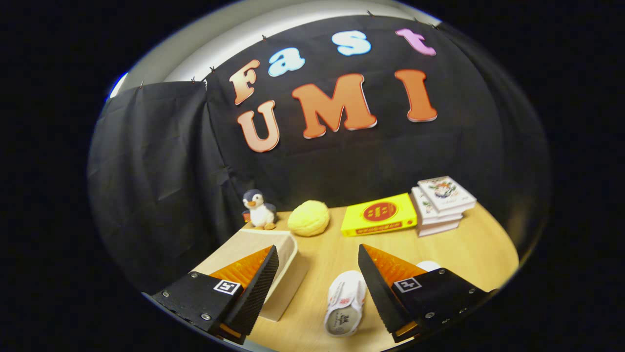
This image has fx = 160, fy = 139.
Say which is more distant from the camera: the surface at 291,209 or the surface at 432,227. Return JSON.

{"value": "surface at 291,209"}

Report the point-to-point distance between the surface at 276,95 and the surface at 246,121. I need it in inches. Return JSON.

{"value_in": 10.8}

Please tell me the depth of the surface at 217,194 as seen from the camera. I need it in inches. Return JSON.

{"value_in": 39.4}

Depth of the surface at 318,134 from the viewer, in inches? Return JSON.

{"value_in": 29.0}

